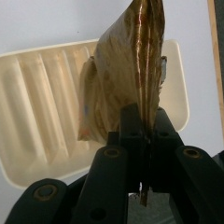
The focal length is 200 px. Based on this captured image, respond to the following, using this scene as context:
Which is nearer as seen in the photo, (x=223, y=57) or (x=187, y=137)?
(x=187, y=137)

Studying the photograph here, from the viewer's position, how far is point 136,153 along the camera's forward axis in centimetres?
7.7

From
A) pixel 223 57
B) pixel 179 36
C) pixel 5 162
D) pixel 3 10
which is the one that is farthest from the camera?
pixel 223 57

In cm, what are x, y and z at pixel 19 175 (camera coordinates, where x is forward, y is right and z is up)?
(21.3, -9.6, -6.5)

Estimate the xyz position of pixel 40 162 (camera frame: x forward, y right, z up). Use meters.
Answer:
(0.262, -0.091, -0.065)

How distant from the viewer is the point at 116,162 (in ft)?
0.22

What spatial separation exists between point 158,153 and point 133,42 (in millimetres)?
46

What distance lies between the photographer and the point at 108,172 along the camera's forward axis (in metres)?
0.06

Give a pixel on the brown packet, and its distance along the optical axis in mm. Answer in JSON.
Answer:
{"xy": [128, 79], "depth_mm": 94}

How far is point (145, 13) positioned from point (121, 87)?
0.121ft

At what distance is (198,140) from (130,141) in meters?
0.38

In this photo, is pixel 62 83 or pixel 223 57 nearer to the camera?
pixel 62 83

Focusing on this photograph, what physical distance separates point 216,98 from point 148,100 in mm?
395

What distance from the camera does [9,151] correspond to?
0.22 m

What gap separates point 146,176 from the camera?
0.08 meters

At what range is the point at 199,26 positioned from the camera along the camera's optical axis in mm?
387

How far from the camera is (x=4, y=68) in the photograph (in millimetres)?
261

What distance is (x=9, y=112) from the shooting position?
0.898ft
